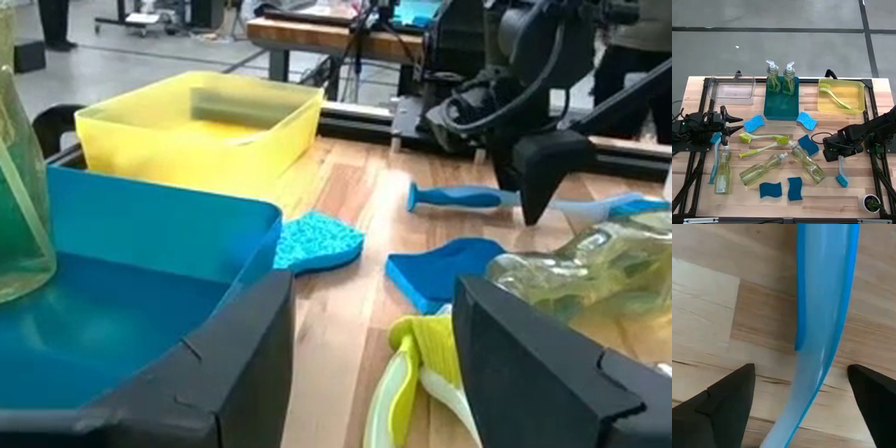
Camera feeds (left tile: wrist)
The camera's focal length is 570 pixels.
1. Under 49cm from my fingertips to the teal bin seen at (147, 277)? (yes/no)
yes
